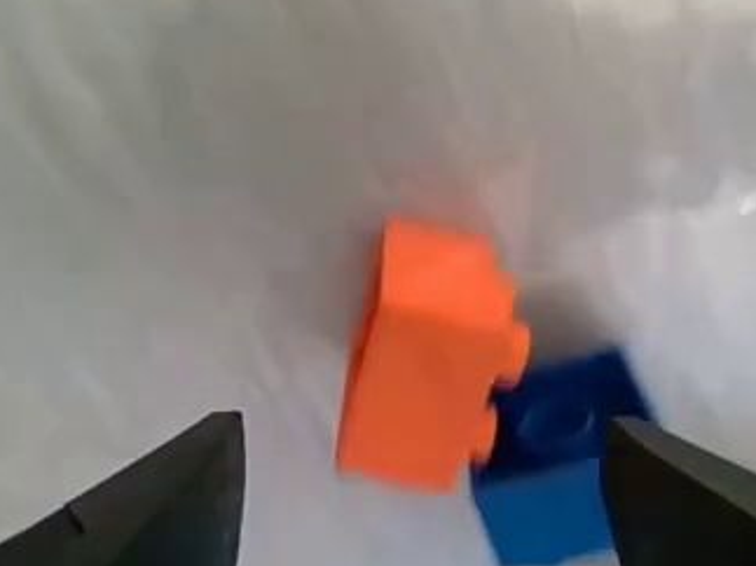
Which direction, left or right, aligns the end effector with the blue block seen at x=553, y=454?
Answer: Hmm, right.
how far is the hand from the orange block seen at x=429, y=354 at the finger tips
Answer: Around 1.4 cm, I'd say.
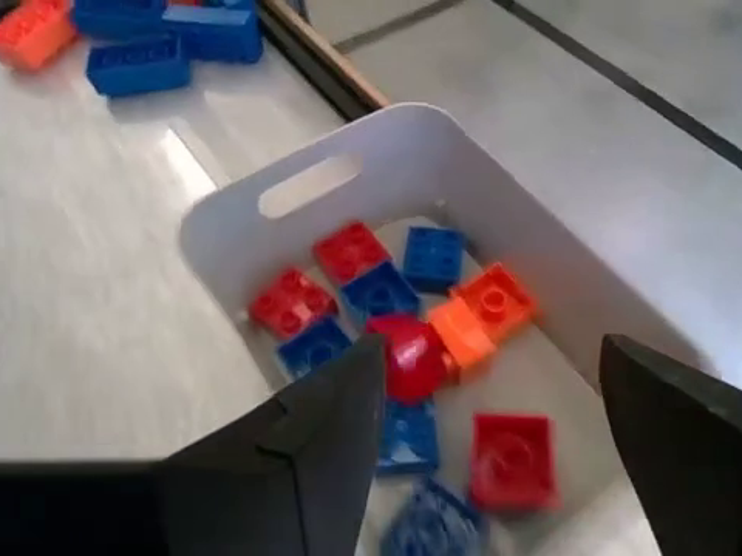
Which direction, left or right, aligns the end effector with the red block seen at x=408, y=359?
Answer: Hmm, left.
